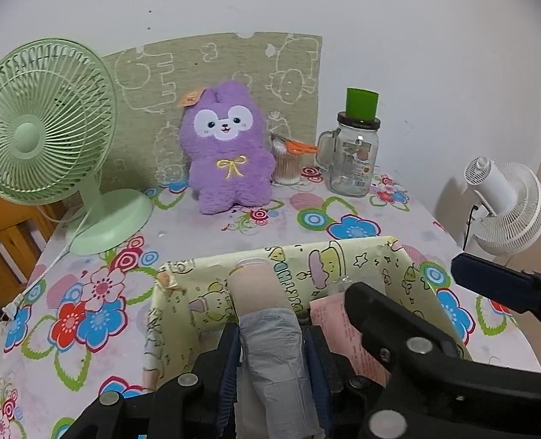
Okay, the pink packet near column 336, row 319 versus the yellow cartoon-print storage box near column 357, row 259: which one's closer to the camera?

pink packet

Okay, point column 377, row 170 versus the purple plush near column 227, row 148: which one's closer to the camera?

purple plush near column 227, row 148

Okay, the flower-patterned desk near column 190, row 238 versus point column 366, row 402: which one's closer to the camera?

point column 366, row 402

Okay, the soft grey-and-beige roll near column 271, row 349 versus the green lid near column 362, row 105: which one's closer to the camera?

soft grey-and-beige roll

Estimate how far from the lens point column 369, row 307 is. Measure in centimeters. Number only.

8.6

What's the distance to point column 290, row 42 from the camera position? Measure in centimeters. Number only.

39.8

